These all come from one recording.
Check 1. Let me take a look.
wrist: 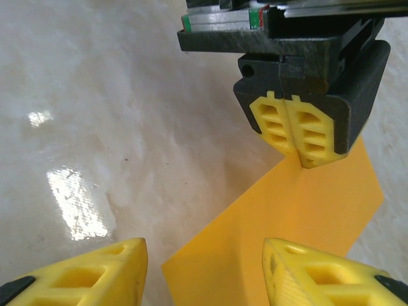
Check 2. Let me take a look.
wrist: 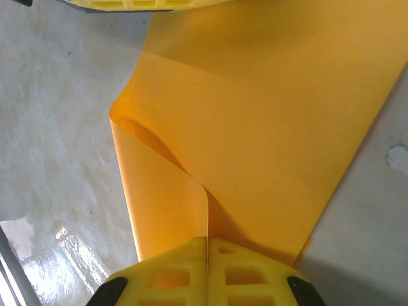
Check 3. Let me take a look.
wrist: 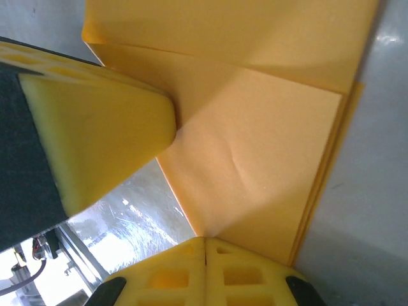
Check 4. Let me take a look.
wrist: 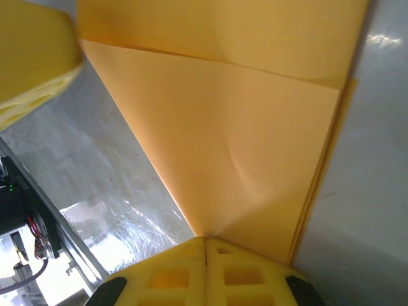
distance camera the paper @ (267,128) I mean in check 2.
Looks like 0.082 m.
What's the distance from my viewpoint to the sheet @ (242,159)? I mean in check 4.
Depth: 0.069 m.
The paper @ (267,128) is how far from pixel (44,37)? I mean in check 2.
Approximately 0.180 m.
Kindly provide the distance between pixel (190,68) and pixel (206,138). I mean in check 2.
Roughly 0.029 m in a straight line.
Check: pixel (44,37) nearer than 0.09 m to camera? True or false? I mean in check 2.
False
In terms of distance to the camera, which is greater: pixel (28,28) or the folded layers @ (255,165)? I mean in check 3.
It would be pixel (28,28).
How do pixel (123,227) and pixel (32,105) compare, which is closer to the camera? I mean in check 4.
Pixel (32,105) is nearer.
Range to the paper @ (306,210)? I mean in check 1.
0.150 m from the camera.
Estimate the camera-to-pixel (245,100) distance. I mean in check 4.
Around 0.062 m.
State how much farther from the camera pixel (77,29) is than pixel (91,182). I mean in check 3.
The gap is 0.047 m.
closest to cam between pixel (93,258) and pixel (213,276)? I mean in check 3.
Pixel (213,276) is nearer.
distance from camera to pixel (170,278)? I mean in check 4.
The camera is 0.072 m from pixel (170,278).
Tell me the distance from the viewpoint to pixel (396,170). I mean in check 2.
The depth is 0.064 m.
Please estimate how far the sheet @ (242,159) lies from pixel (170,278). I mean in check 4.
approx 0.040 m
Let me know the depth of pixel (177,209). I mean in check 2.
Its depth is about 0.104 m.
